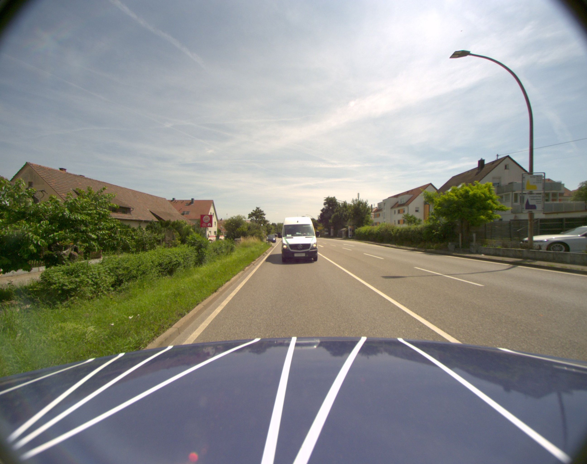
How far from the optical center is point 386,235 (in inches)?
977

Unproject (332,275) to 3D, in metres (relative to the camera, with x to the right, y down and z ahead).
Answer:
(1.46, 1.60, 8.00)

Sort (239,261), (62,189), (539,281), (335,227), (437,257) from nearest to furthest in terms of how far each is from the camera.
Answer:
1. (539,281)
2. (239,261)
3. (437,257)
4. (62,189)
5. (335,227)

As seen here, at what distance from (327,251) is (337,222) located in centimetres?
4337

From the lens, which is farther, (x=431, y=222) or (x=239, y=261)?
(x=431, y=222)

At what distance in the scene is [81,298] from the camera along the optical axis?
512 centimetres

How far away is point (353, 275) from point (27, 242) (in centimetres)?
916

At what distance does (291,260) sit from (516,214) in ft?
109

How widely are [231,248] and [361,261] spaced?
1170 cm

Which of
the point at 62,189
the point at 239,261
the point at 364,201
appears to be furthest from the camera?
the point at 364,201

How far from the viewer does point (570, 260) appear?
7.87 meters

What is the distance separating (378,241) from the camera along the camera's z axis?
29.0 m

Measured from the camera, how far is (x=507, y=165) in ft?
96.0

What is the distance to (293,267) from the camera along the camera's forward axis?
9948mm

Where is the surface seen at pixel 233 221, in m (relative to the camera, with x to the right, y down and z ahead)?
(-10.42, -2.25, 35.14)

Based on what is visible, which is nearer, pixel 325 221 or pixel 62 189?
pixel 62 189

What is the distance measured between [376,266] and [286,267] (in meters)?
4.29

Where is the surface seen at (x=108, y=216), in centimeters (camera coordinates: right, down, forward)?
(-664, -63, 736)

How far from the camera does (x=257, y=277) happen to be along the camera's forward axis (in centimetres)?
801

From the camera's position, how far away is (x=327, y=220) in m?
74.6

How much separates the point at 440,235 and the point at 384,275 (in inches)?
422

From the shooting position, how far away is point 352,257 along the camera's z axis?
13.3 metres

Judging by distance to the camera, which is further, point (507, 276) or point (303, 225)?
point (303, 225)
